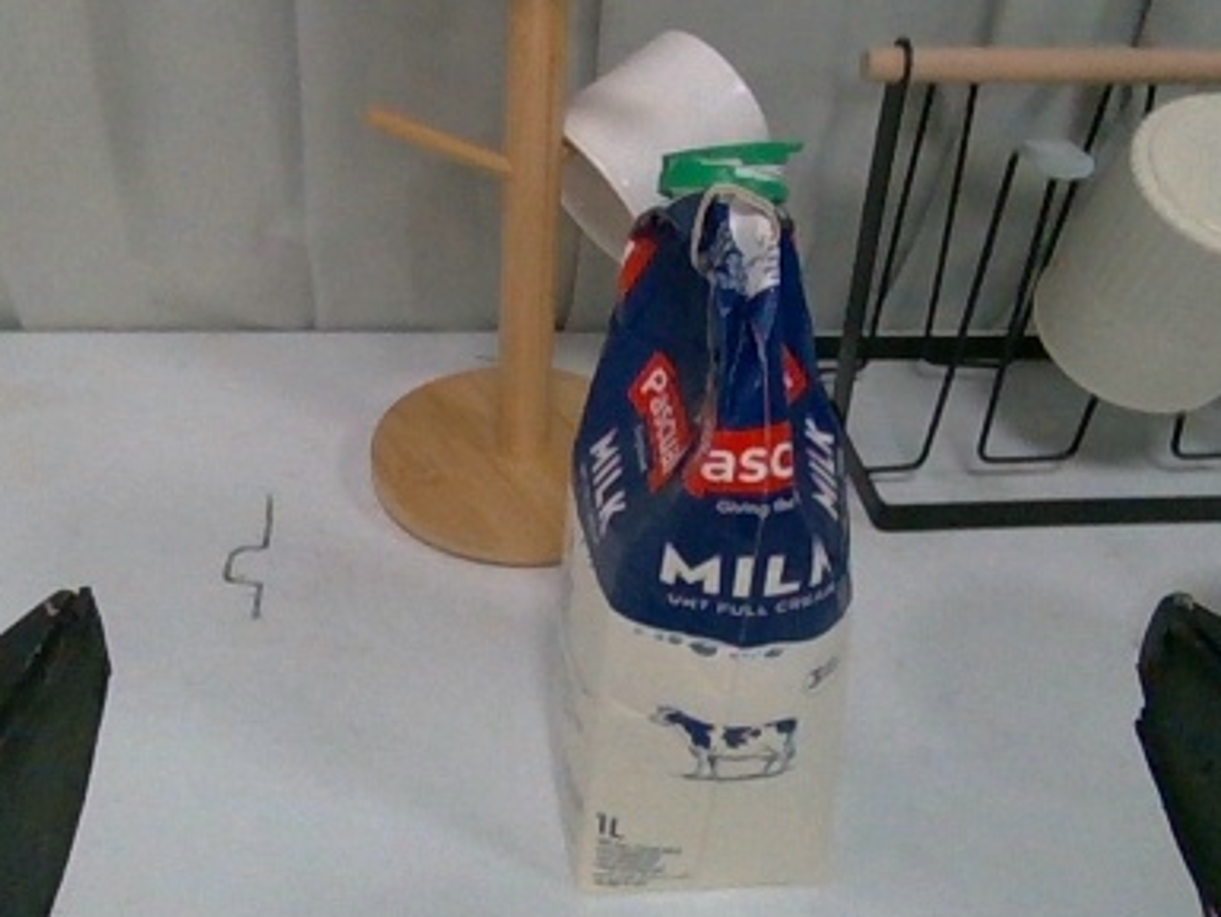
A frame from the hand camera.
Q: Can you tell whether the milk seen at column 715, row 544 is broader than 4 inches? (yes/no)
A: No.
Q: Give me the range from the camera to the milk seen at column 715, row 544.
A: 29.5 centimeters.
